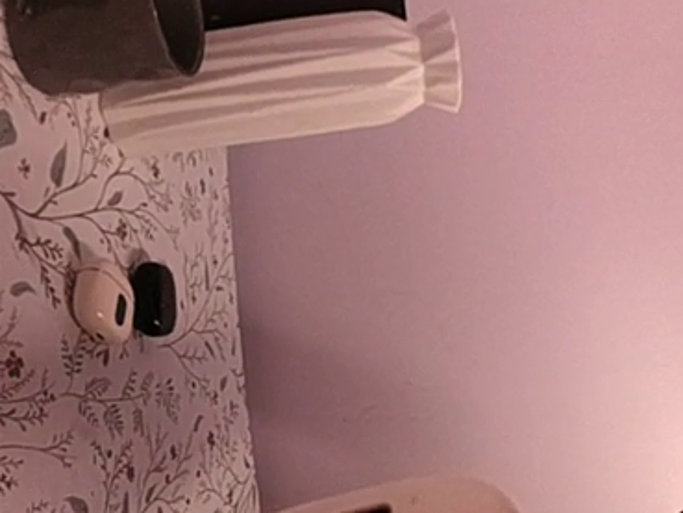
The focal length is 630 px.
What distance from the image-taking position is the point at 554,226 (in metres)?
0.742

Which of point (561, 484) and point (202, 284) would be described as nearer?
point (202, 284)

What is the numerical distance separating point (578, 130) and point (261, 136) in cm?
48.5

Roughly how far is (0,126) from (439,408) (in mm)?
592

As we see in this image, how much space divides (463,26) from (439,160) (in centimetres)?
18.5

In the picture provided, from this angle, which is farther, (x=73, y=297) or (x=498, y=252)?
(x=498, y=252)

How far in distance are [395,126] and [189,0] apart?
1.479 feet

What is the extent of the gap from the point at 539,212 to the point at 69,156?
22.18 inches

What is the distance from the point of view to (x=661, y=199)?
0.731 metres

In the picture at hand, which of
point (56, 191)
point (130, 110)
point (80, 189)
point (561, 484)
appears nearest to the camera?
point (56, 191)

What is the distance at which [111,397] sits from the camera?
1.240ft

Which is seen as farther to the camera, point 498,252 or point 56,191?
point 498,252

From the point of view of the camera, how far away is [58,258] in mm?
331

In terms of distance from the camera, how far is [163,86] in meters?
0.392

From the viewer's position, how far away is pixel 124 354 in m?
0.405

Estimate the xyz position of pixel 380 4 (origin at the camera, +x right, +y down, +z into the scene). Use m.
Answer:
(0.027, -0.180, 0.427)

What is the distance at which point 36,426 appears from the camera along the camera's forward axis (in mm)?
286

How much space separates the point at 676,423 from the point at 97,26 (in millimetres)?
761

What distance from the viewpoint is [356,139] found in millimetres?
774

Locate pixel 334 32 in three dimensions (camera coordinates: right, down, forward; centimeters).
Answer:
(-0.5, -14.3, 38.8)

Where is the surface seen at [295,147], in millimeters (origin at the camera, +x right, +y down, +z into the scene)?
(-58, -136, 780)

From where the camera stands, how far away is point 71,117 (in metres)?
0.358

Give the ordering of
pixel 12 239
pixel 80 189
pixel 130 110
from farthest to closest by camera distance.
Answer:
pixel 130 110 → pixel 80 189 → pixel 12 239
